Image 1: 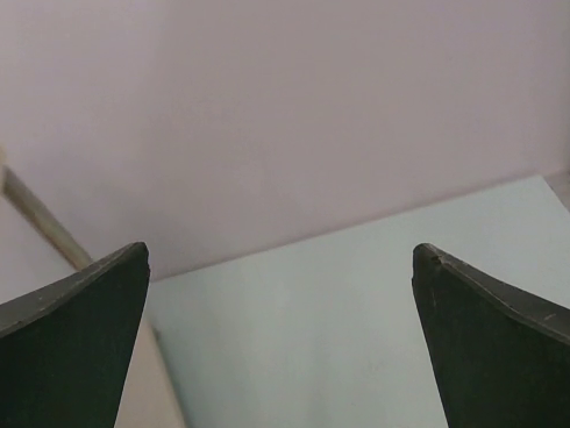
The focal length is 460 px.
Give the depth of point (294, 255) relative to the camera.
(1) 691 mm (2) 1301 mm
(1) 691 mm
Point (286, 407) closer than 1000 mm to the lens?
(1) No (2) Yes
(2) Yes
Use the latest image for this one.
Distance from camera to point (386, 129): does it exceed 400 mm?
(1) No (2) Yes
(2) Yes
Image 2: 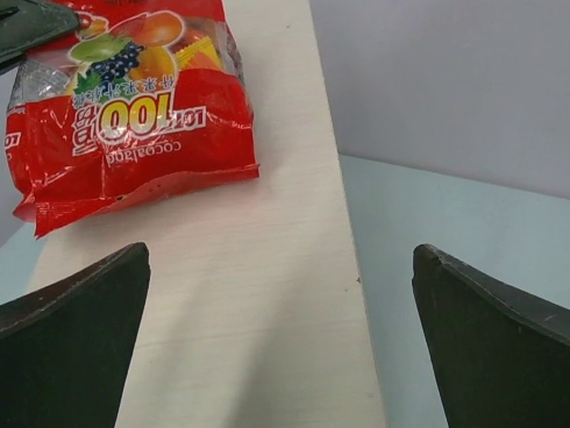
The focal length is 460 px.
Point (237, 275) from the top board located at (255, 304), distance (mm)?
22 mm
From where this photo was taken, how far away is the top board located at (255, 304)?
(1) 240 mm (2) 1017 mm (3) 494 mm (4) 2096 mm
(1) 240 mm
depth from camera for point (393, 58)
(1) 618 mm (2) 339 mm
(1) 618 mm
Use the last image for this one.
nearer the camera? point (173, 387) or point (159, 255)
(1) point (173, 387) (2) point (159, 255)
(1) point (173, 387)
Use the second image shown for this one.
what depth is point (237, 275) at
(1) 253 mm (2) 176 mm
(1) 253 mm
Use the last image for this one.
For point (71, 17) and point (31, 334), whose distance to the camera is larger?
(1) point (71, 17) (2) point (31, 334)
(1) point (71, 17)
